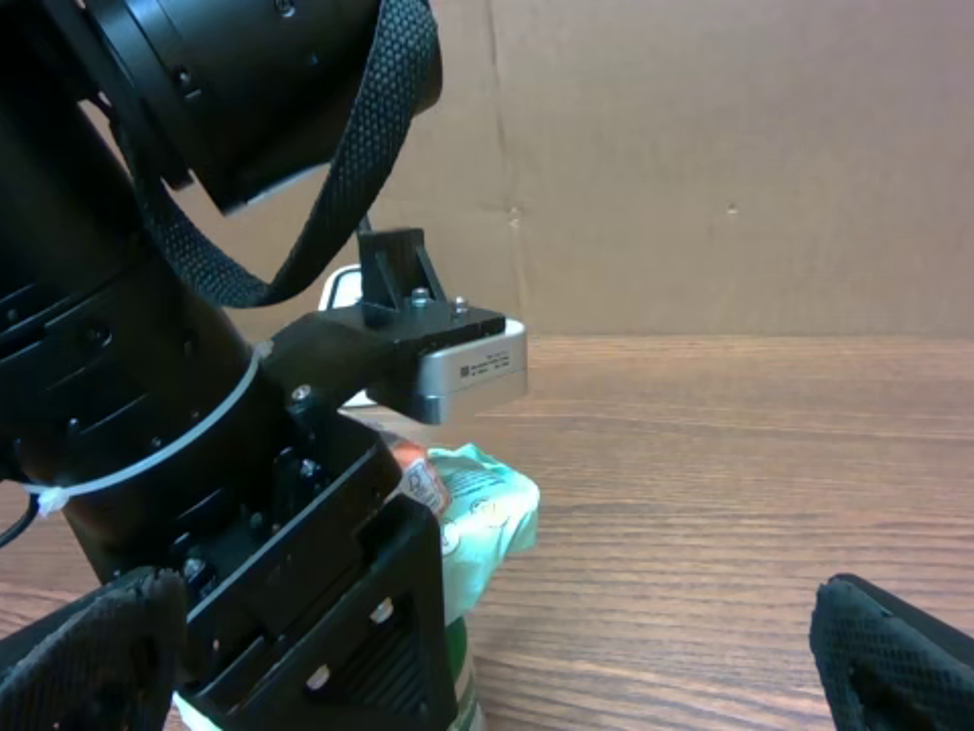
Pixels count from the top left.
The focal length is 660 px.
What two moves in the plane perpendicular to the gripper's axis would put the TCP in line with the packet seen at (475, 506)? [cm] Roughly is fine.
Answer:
It's 1 centimetre to the left and 6 centimetres down in the gripper's frame.
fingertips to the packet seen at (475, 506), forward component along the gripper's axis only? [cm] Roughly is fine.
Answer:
10 centimetres or so.
